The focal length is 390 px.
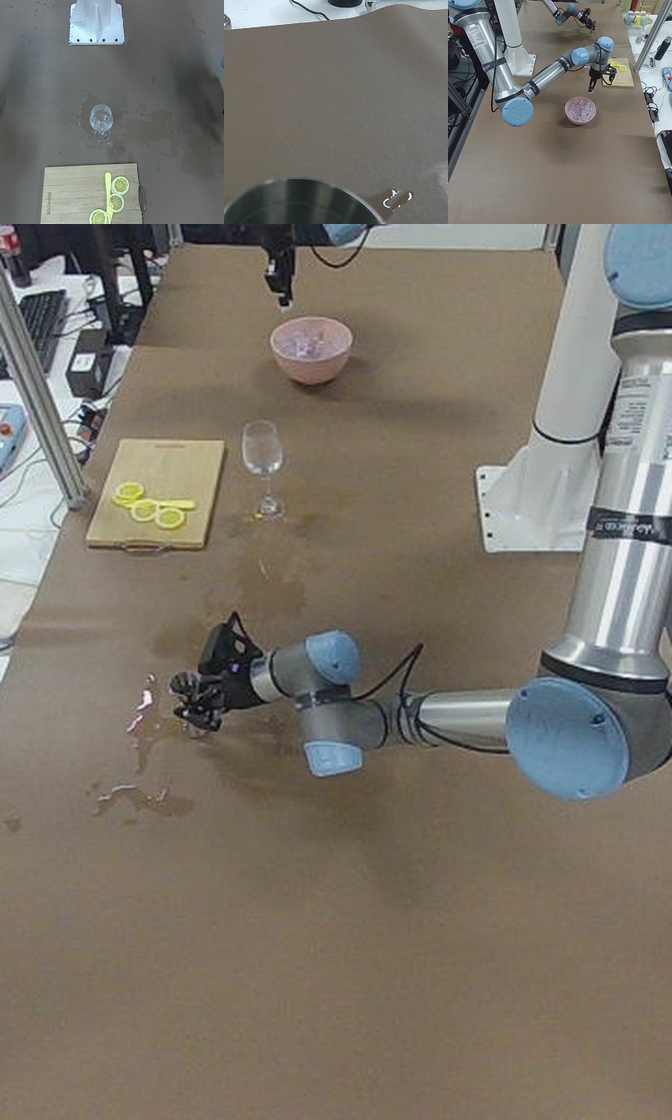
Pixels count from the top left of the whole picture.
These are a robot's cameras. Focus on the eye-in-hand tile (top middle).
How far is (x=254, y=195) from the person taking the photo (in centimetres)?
20.8

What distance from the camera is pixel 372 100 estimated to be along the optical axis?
343 mm

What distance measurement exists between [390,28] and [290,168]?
0.771 feet

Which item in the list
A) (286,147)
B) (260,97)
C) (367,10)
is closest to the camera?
(286,147)

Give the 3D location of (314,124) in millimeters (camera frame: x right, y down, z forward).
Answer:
(-18, 10, 315)

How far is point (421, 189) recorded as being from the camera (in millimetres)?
269

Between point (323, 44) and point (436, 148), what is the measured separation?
177 millimetres

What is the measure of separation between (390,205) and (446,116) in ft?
0.356

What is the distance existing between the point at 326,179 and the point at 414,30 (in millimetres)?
238

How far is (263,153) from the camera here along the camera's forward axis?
11.19 inches

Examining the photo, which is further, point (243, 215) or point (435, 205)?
point (435, 205)

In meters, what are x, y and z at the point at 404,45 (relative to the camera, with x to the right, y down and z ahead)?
(0.071, -0.071, 0.418)

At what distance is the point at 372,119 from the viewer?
1.059ft

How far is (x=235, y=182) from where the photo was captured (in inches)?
10.31

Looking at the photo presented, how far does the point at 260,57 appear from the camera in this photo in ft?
1.281

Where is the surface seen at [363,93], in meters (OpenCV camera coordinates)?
(0.024, -0.017, 0.351)

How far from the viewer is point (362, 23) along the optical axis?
0.456 metres

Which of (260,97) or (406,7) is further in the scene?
(406,7)

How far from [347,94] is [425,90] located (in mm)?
70

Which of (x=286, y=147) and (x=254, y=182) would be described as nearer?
(x=254, y=182)

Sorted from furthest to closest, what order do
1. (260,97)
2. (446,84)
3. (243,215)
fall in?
(446,84)
(260,97)
(243,215)

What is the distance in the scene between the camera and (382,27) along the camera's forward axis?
1.464 ft

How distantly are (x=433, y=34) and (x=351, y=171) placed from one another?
0.229 meters
